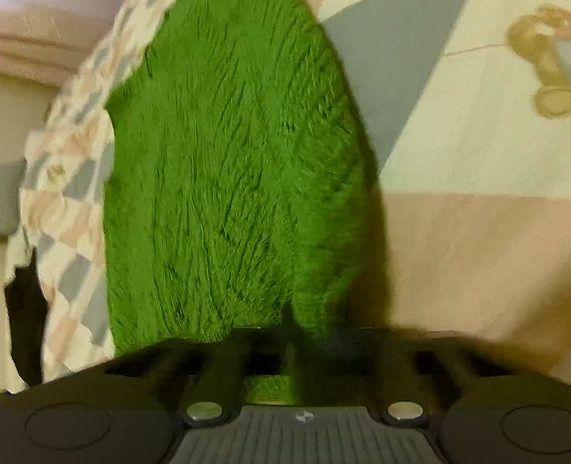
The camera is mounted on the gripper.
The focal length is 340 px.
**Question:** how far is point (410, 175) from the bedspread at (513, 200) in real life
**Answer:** 1.8 in

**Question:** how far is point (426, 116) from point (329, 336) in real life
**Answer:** 3.9 in

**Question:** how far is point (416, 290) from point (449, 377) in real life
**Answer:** 2.6 in

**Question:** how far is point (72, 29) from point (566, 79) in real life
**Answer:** 81.9 in

